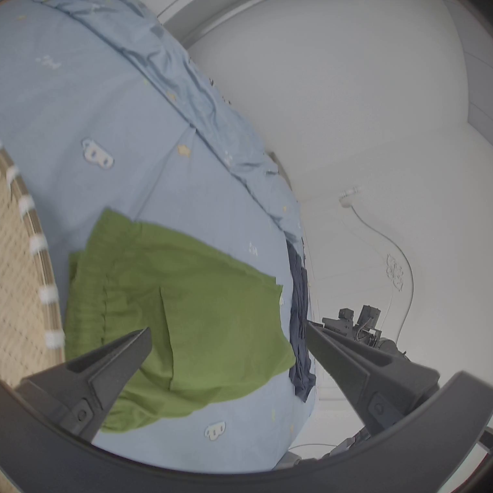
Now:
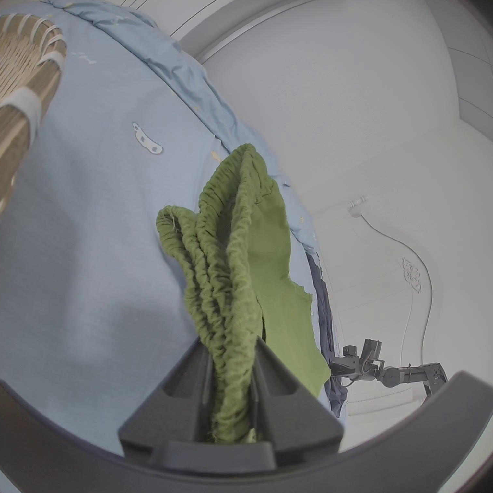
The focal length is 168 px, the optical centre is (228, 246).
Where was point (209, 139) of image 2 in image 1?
[180, 130]
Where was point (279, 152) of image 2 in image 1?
[274, 133]
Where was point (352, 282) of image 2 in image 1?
[334, 272]
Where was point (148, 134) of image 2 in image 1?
[102, 144]
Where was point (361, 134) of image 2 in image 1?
[362, 122]
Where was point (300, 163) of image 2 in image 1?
[295, 146]
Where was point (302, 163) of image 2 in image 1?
[297, 146]
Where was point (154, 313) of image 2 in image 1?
hidden
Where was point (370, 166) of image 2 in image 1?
[367, 155]
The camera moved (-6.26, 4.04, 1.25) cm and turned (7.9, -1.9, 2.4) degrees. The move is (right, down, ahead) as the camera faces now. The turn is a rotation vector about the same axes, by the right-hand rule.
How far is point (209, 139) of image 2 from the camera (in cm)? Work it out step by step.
Match in image 1: (180, 130)
Lens distortion: too large to triangulate
Depth ≈ 35.7 cm
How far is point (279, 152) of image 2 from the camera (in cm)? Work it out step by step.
Match in image 1: (274, 133)
Lens distortion: too large to triangulate
Depth ≈ 139.0 cm
